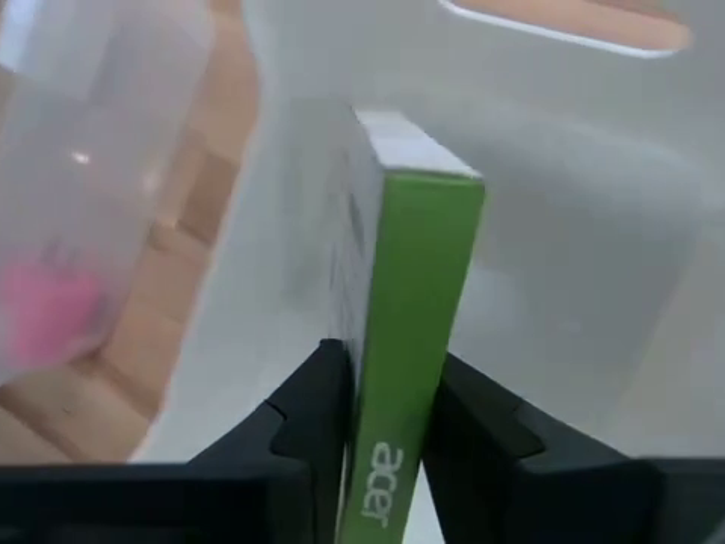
distance camera point [620, 102]
In meters, please. Roughly is fine. Answer: 0.16
What's nearer the camera in this picture, point [464, 256] or point [635, 387]? Answer: point [464, 256]
Estimate depth: point [598, 352]. In meters, please. Roughly is fine. Answer: 0.16
